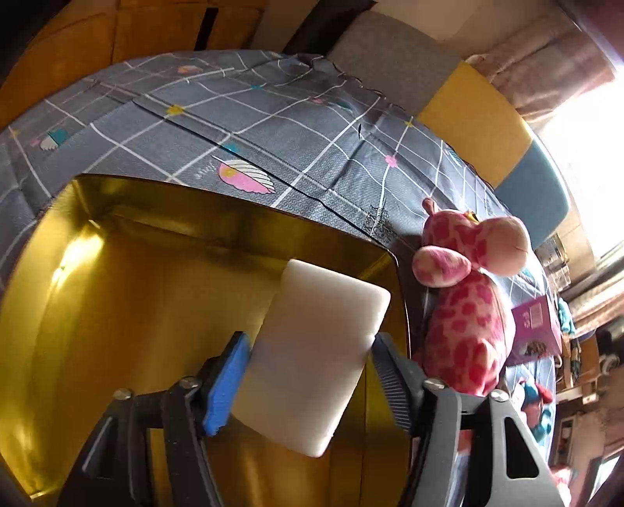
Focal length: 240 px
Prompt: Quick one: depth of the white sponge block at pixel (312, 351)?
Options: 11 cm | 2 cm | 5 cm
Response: 11 cm

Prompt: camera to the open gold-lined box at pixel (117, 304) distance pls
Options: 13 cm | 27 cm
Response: 13 cm

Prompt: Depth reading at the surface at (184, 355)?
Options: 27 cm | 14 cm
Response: 14 cm

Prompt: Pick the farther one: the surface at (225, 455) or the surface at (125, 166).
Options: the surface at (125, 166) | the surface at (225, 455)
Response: the surface at (125, 166)

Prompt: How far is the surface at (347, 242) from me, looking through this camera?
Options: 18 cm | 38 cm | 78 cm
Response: 18 cm

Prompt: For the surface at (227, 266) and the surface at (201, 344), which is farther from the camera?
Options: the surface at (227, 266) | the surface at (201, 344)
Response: the surface at (227, 266)

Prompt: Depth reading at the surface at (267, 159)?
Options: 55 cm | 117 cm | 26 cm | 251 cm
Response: 26 cm

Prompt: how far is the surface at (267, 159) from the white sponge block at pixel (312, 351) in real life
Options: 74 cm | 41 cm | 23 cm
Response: 23 cm

